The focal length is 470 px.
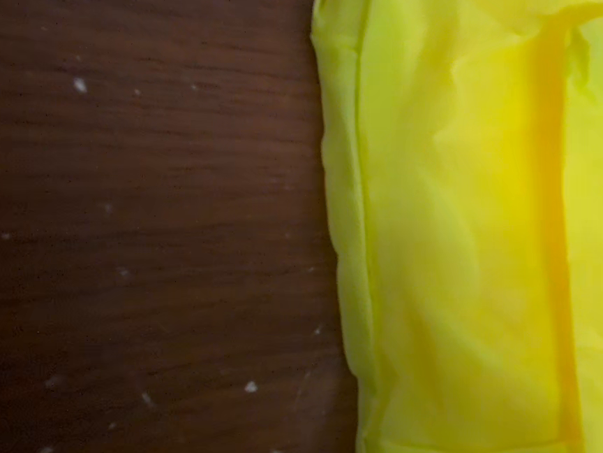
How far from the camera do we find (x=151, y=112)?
0.354 feet

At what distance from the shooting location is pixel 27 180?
0.104m

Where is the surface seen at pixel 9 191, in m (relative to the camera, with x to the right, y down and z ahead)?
(-0.049, -0.005, 0.103)

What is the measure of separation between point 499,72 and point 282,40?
0.158ft

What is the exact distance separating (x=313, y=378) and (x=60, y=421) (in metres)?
0.048

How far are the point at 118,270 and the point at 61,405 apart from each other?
26 millimetres

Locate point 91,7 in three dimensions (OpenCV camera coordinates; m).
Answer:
(-0.036, -0.037, 0.107)

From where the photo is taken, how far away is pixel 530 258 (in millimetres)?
100

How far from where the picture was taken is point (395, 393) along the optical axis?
0.102 meters

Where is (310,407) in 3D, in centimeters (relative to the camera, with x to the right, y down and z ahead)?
(0.3, 4.0, 11.0)

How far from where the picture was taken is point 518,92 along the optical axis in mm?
103

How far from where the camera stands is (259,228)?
11.0 centimetres

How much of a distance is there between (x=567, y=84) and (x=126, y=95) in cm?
9.2

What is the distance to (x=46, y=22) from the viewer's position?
106mm

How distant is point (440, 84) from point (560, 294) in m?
0.052

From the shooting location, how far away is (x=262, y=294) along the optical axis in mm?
110

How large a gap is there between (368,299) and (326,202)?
2.4 cm

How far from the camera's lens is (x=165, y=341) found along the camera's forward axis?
0.106 meters
